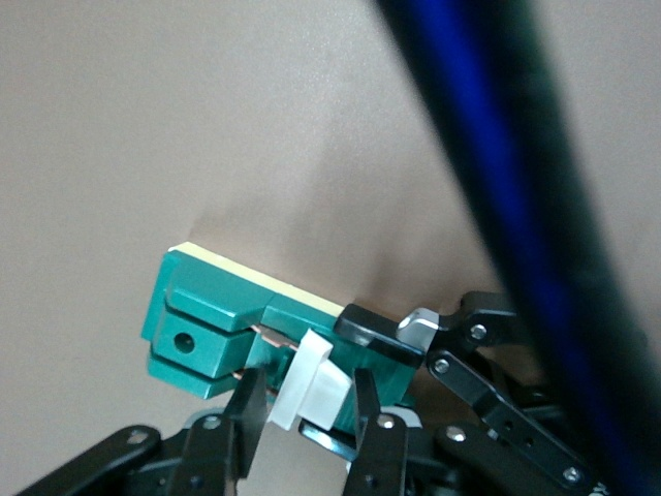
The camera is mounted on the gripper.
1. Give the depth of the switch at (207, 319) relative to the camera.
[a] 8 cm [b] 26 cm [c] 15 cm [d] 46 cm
c
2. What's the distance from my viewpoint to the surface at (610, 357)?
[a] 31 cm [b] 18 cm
b
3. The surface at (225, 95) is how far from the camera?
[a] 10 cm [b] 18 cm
b
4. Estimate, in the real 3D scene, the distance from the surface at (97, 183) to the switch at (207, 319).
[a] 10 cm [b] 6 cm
a
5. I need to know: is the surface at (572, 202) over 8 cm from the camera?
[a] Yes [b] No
a
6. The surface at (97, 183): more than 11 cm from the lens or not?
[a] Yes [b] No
a
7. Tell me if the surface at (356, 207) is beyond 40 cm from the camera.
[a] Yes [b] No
b
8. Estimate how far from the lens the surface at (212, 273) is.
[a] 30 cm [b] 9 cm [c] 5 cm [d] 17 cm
d
